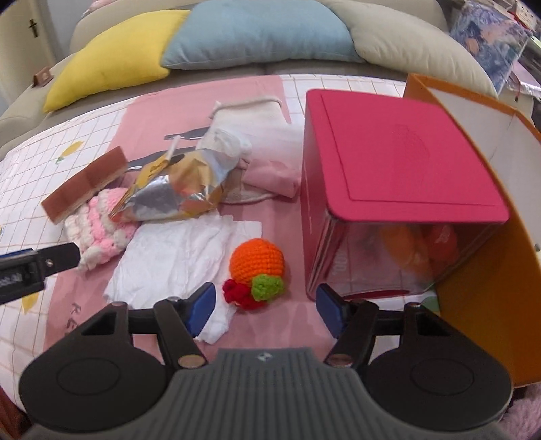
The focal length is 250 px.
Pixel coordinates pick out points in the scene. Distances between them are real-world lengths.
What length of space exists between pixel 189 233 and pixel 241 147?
88 mm

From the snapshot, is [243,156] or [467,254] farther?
[243,156]

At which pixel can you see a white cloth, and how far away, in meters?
(250, 115), 0.295 meters

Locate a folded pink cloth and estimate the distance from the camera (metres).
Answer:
(271, 173), 0.234 metres

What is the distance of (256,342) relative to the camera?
18.3 cm

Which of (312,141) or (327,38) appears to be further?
(327,38)

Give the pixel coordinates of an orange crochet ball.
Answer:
[257, 261]

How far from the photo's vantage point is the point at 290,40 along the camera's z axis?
0.411 m

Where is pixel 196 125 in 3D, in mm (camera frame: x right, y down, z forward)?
(-104, -151, 340)

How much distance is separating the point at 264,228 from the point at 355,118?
133 mm

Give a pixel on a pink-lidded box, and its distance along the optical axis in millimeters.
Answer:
(399, 162), 118 millimeters

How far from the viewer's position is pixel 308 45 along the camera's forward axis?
420 mm

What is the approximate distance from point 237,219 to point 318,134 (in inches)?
5.27

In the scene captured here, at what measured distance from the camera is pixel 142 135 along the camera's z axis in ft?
1.114

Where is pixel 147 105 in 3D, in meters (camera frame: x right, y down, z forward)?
(-0.221, -0.227, 0.390)

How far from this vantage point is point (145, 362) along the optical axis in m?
0.051

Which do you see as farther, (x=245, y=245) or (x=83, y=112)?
(x=83, y=112)

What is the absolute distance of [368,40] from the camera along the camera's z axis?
1.282 feet

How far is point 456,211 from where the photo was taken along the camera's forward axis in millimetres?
102

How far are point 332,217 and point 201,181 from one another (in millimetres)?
136

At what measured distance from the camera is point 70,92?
432 mm

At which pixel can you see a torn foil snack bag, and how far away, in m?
(176, 190), 0.209 m

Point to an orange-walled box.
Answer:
(490, 305)
